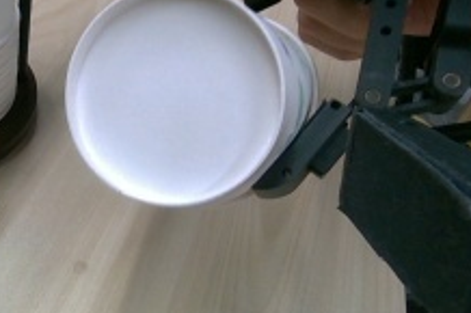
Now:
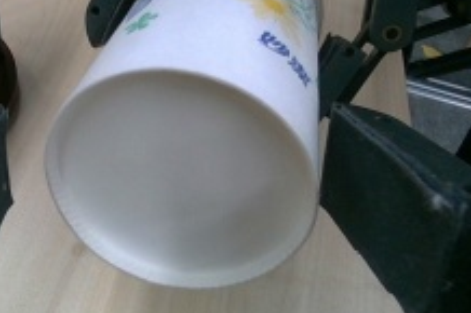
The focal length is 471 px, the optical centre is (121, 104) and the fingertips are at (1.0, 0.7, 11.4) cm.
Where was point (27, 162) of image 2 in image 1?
[38, 180]
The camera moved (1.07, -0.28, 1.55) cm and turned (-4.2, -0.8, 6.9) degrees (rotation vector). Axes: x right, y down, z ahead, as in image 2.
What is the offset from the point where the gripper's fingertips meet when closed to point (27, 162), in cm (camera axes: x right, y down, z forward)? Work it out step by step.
Match in image 1: (38, 180)
Lens distortion: small
Without the rotation = (38, 180) rotated by (4.2, 0.8, -6.9) degrees = (53, 154)
Parallax in x = 53 − 27 = 26 px
Pixels from centre = 53 − 121 = -68 px
Depth = (focal length × move right − pixels from centre × move ahead) / parallax = (471 × 1.07 − (-68) × 1.55) / 26 = (503.97 − (-105.4)) / 26 = 609.37 / 26 = 23.4 cm
Right of the camera = (x − centre x) × depth / focal length = (27 − 121) × 23.4 / 471 = -4.7 cm
Down from the camera = (y − centre y) × depth / focal length = (162 − 104) × 23.4 / 471 = 2.9 cm
Offset = (right, down, depth) − fingertips = (-4.7, 2.9, 23.4) − (1.0, 0.7, 11.4) = (-5.7, 2.2, 12.0) cm
Is that point where the fingertips would close? no
